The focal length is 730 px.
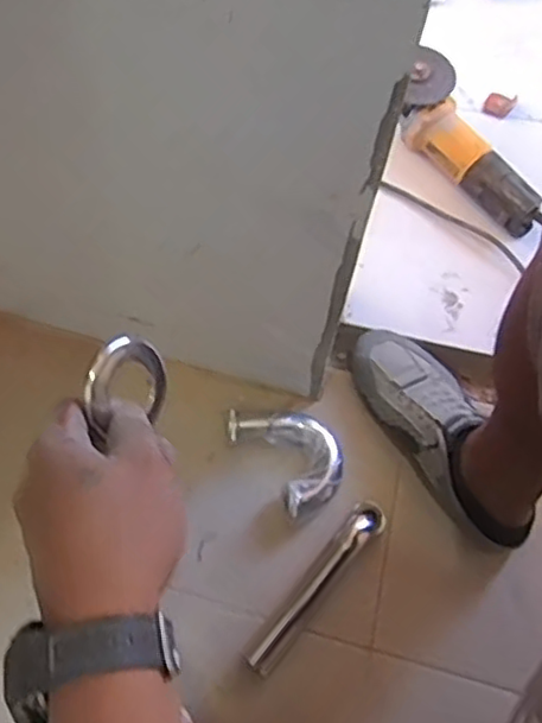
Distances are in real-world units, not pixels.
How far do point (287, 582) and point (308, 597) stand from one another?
27 mm

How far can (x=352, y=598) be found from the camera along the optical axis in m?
0.807

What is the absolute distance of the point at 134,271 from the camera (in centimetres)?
73.6

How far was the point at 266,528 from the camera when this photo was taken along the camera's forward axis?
0.820 m

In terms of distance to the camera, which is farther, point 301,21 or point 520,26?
point 520,26

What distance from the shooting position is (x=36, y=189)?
633mm

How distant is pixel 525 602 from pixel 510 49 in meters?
0.798

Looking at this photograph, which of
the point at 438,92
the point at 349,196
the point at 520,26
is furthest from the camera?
the point at 520,26

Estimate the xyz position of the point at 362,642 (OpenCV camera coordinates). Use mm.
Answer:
(93, 292, 788)

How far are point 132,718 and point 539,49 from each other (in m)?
1.115

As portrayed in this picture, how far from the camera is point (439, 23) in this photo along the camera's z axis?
1.130 m

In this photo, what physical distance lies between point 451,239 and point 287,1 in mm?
604

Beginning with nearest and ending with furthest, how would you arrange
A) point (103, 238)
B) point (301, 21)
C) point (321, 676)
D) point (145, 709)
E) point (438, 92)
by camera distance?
point (145, 709) < point (301, 21) < point (103, 238) < point (321, 676) < point (438, 92)

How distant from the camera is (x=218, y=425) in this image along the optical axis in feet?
2.797

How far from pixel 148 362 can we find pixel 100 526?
0.382 feet

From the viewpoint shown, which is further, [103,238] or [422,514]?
[422,514]

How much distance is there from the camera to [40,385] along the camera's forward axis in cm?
82.4

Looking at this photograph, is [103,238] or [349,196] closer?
[349,196]

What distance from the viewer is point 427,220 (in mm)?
955

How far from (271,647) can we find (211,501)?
16.4 cm

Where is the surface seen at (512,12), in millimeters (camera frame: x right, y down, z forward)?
(373, -540, 1122)

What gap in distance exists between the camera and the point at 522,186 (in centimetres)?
92.3

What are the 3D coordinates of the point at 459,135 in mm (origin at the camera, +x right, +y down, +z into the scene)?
(241, -289, 934)
